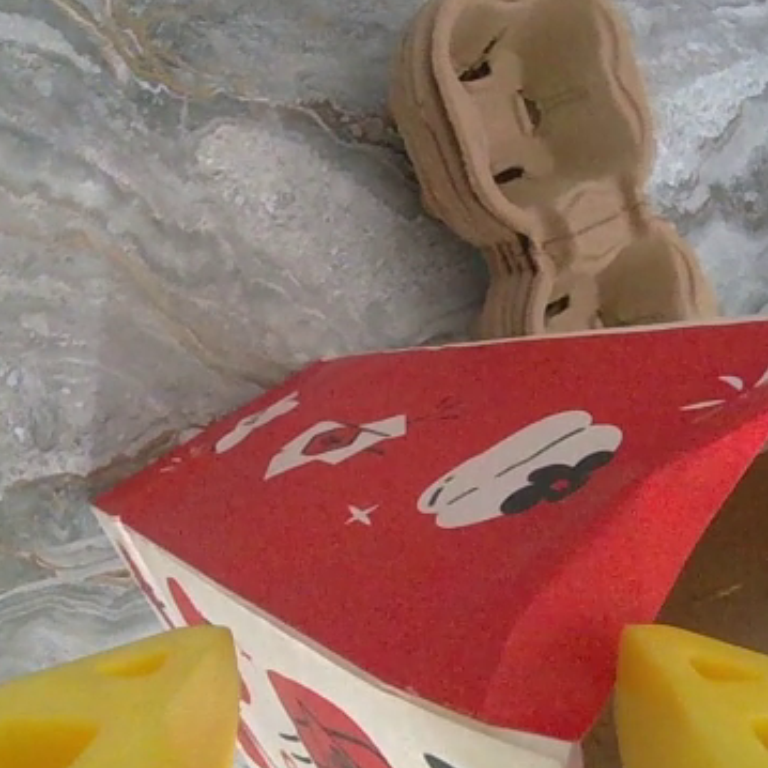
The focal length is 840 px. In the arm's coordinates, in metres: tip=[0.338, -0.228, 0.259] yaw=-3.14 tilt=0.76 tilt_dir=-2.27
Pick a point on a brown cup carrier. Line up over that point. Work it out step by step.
Brown cup carrier: pixel (520, 110)
Going straight down, the gripper lands at: (382, 653)
Gap right in the image ≈ 0.177 m
Gap up in the image ≈ 0.177 m
Image right, in the arm's axes = (cos(yaw), sin(yaw)) = (cos(-3.14), sin(-3.14)) = (-1.000, -0.002)
Image up, in the arm's axes = (-sin(yaw), cos(yaw)) = (0.002, -1.000)
Move = gap right × image right + gap up × image up = 0.177 × (-1.000, -0.002) + 0.177 × (0.002, -1.000) = (-0.177, -0.177) m
Goal = tip + move = (0.338, -0.228) + (-0.177, -0.177) = (0.161, -0.405) m
Distance to move = √((-0.177)² + (-0.177)²) = 0.250 m
Lined up before the move (within 0.02 m)? 0.250 ≥ 0.02, so no
